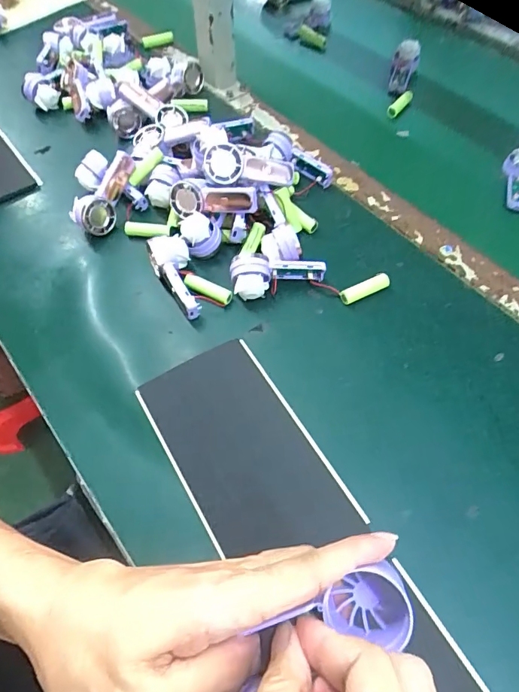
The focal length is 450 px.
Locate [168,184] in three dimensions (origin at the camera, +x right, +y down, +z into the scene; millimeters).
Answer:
(-104, -183, 506)

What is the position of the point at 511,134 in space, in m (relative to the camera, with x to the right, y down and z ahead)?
(0.353, -0.296, 0.624)

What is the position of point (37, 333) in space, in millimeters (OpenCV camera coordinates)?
(-215, -12, 431)

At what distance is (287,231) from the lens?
1.490 feet

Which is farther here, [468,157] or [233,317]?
[468,157]

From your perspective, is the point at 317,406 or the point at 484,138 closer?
the point at 317,406

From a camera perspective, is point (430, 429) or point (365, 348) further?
point (365, 348)

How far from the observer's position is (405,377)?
1.325 ft

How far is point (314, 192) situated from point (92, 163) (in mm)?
261

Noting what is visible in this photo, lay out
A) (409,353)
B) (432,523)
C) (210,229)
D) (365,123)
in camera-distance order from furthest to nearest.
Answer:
(365,123) → (210,229) → (409,353) → (432,523)

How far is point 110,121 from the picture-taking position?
0.61 m

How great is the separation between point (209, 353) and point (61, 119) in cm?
47.7

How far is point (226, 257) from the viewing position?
49.0 cm

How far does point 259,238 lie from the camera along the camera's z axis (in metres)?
0.47

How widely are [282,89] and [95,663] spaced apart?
92.1 cm

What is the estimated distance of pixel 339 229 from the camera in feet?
1.64

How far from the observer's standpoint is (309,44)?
2.398 feet

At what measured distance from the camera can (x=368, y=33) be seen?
77.7cm

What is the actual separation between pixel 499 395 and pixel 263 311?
227 millimetres

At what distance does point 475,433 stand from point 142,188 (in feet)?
1.41

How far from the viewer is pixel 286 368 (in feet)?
1.35

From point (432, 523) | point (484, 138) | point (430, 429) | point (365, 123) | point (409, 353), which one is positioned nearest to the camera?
point (432, 523)
